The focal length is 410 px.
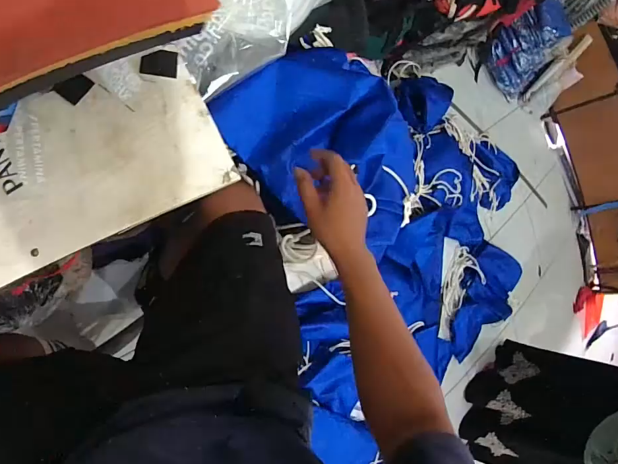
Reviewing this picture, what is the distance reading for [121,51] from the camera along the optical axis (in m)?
0.290

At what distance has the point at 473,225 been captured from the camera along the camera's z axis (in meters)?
1.584

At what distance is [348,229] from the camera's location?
47.8 cm

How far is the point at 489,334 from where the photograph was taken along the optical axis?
1639 millimetres

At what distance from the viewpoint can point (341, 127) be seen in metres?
0.682

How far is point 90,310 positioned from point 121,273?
0.140 metres

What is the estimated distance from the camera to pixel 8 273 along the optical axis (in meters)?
0.324

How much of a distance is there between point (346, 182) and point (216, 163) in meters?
0.163

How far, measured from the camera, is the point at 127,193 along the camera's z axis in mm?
397

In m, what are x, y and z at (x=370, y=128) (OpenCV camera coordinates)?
(0.114, -0.178, 0.696)

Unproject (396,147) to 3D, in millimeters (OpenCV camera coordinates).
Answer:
(174, -158, 761)

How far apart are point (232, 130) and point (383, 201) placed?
11.13 inches

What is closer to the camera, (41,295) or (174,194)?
(174,194)

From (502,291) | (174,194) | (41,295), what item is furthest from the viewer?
(502,291)

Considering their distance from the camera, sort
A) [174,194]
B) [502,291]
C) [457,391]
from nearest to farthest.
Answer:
[174,194] < [457,391] < [502,291]

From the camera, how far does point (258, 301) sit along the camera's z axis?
1.703 ft

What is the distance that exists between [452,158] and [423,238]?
0.362m

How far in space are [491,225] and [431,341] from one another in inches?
26.02

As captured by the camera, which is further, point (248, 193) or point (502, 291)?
point (502, 291)

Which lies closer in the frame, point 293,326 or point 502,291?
point 293,326

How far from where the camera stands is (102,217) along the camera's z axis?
0.381 meters

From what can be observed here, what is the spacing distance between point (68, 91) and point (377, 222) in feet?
1.668

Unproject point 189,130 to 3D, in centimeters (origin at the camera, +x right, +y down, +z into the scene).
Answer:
(-13.2, -11.7, 43.9)
